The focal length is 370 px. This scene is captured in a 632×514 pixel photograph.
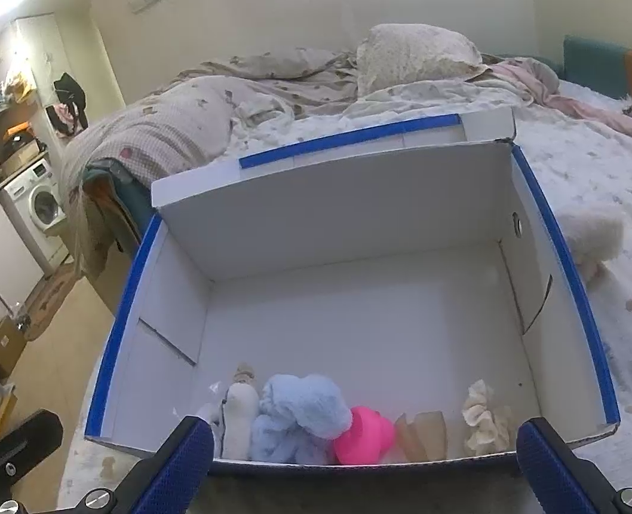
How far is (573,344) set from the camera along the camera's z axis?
0.569ft

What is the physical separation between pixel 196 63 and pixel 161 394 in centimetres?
168.3

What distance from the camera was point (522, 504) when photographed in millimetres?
180

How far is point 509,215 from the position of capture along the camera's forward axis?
12.05 inches

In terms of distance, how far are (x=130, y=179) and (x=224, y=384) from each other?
463 millimetres

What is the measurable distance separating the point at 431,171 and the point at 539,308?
0.467 feet

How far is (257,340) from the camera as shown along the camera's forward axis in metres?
0.358

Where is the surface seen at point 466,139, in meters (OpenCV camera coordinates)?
(0.205, -0.174, 0.475)

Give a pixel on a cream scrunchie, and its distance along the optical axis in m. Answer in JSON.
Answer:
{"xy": [481, 417], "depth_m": 0.225}

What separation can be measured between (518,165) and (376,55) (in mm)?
1073

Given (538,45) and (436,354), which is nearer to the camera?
(436,354)

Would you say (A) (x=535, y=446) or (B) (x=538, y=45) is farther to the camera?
(B) (x=538, y=45)

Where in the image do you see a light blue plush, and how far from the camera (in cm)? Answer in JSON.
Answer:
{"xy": [299, 414], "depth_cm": 22.4}

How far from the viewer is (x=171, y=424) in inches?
11.85

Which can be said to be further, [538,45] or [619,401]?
[538,45]

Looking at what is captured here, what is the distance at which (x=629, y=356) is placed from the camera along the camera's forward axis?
232 millimetres

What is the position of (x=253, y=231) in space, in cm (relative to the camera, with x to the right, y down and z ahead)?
(-6.2, -2.7, 36.4)

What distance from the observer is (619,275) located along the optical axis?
0.297m

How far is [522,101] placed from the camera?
34.74 inches
